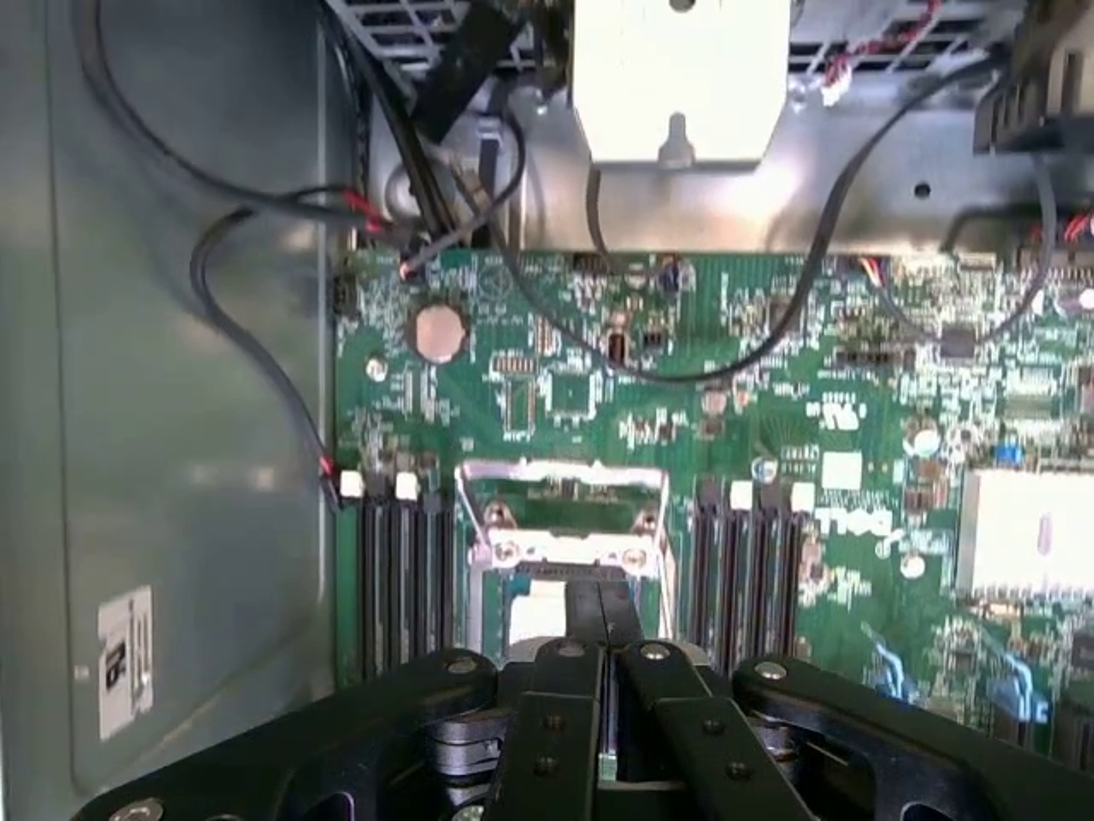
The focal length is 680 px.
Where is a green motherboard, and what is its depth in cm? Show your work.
Pixel: (829, 460)
Opposite edges: (360, 498), (987, 502)
Size in the image = sqrt((987 - 360)^2 + (502 - 498)^2) = 627 px
Real size: about 21.8 cm
Depth = focal length * real size / size in the image = 680 * 21.8 / 627 = 23.6 cm
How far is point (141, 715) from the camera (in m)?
0.159
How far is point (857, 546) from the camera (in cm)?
24.0
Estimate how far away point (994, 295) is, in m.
0.227
